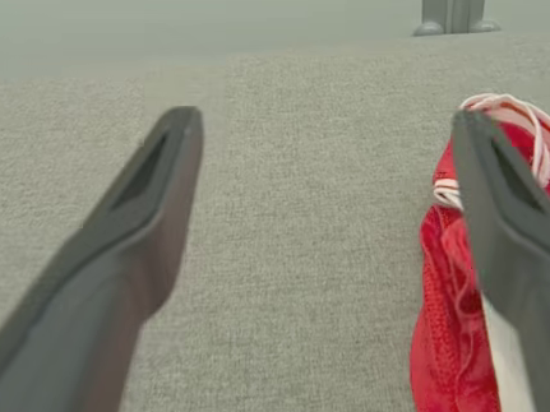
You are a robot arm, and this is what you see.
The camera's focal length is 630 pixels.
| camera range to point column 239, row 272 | 0.278 meters |
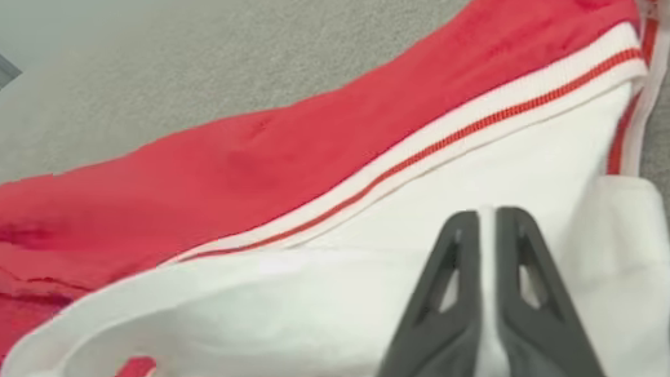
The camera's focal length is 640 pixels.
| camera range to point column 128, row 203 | 0.252 meters |
